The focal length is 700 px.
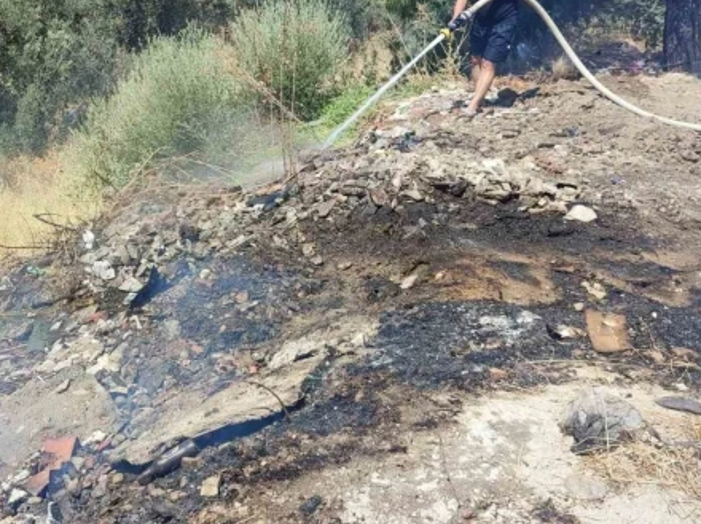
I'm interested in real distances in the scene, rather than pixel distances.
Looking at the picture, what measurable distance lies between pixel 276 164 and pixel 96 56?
5295mm

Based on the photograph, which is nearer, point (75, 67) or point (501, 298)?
point (501, 298)

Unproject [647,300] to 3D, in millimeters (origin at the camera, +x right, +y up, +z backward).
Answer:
(1574, -202, -3961)

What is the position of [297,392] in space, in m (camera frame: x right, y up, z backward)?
(-0.25, -0.60, -3.20)

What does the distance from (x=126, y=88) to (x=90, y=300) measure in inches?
151

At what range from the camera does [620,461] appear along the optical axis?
8.84 ft

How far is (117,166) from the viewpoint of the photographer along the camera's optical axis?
259 inches

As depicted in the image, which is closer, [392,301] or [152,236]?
[392,301]

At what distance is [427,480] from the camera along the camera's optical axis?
263 centimetres

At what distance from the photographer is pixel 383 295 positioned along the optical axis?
407cm

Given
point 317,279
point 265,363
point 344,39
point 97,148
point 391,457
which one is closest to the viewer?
point 391,457

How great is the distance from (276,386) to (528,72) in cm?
621

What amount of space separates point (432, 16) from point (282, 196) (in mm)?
4707

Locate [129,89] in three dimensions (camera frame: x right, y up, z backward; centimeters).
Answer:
(-246, 192, -748)

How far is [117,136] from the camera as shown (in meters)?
7.00

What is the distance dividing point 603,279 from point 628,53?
22.4 feet

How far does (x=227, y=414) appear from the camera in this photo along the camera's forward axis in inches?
122

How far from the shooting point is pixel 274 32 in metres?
7.85

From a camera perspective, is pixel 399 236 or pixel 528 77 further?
pixel 528 77

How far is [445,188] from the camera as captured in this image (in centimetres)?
495

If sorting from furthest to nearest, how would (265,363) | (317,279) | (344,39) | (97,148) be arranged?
(344,39), (97,148), (317,279), (265,363)

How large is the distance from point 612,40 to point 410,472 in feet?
31.3

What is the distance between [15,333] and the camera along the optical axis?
14.3ft
